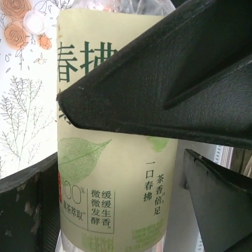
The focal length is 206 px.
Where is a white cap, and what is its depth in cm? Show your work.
Pixel: (35, 21)
Opposite edges: (34, 10), (34, 34)
Size in pixels = 34 - 10 = 24 px
Real size ≈ 3.3 cm
Depth = focal length · real size / size in pixels = 206 · 3.3 / 24 = 28.3 cm
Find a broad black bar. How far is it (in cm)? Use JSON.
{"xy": [196, 68], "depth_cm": 6.5}
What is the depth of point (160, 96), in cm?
6.6
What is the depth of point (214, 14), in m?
0.061
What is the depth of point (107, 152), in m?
0.082
